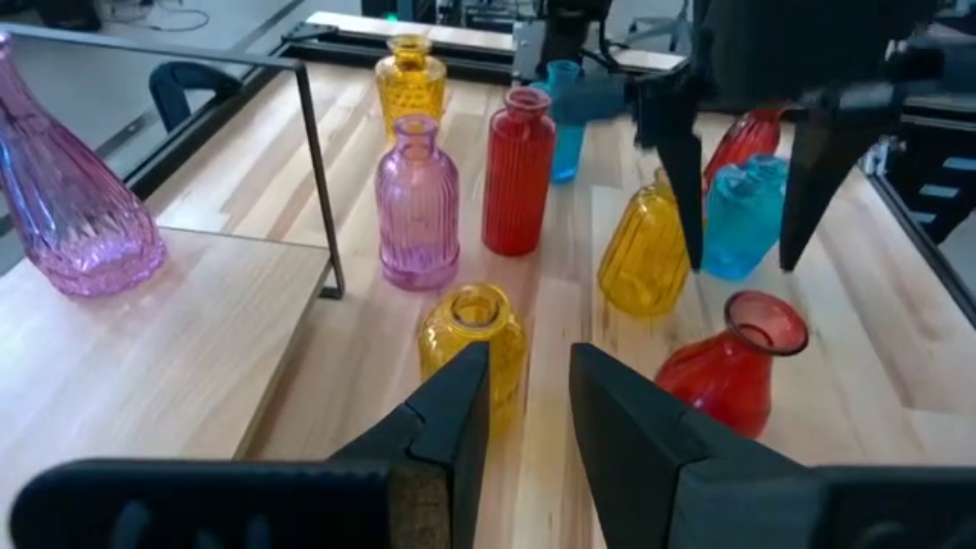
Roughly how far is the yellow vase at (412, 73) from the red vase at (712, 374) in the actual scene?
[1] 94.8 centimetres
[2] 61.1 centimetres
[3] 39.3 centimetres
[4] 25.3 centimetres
[3]

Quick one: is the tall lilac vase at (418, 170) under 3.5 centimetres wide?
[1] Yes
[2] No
[2]

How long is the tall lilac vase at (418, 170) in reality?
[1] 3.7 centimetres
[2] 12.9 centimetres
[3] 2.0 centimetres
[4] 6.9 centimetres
[2]

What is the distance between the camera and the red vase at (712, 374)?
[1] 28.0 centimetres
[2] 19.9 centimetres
[1]

